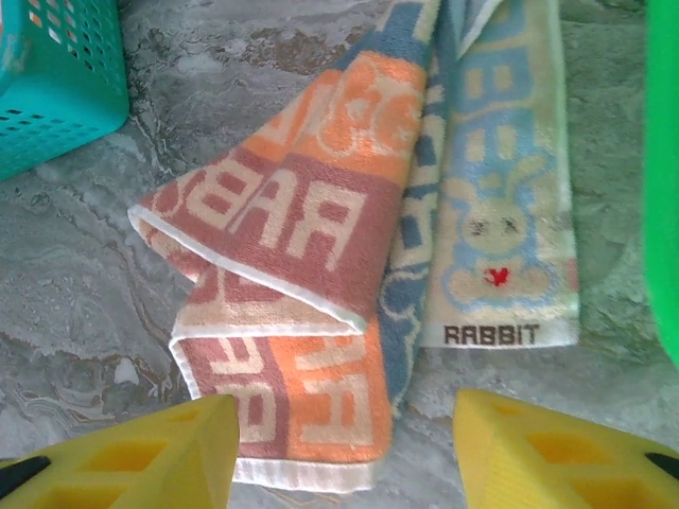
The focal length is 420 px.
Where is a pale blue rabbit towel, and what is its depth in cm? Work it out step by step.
Location: (499, 212)
Opposite edges: (442, 173), (569, 173)
Size in the image = 569 - 442 = 127 px
Real size ≈ 6.2 cm
Depth = focal length × real size / size in the image = 420 × 6.2 / 127 = 20.5 cm
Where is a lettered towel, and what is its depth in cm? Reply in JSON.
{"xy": [309, 266], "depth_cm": 20.3}
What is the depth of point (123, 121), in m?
0.296
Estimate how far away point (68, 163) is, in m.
0.321
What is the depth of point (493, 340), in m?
0.207
